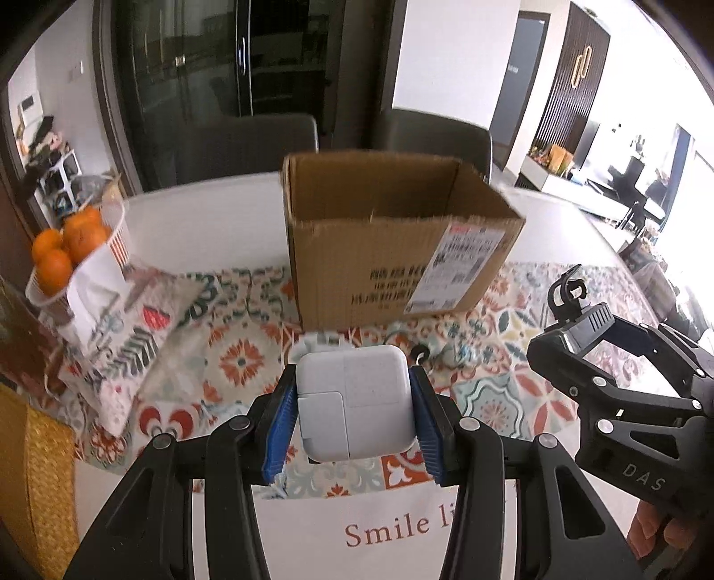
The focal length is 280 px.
How much extra depth does pixel 398,179 have over pixel 360,393? (Unit: metres) No need to be exact.
Answer:
about 0.23 meters
Of pixel 459,387 and pixel 586,266, which has the smaller depth?
Answer:
pixel 459,387
I want to know how far pixel 259,316 is from the camera. (Unit: metres) No need to be exact.
Answer:
about 0.33 meters
How far is pixel 258,393 from me, looking through this camera? (Unit: metres) No need to be exact.
Answer:
about 0.27 meters
